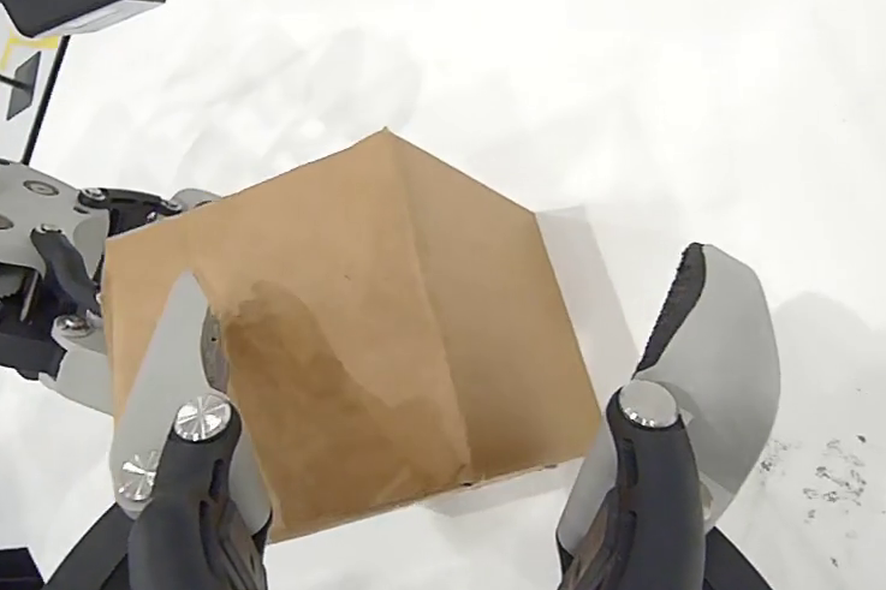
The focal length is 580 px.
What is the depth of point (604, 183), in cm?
18.6
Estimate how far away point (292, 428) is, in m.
0.13
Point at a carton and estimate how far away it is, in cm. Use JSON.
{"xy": [378, 319], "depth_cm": 12.4}
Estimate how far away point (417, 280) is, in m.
0.12
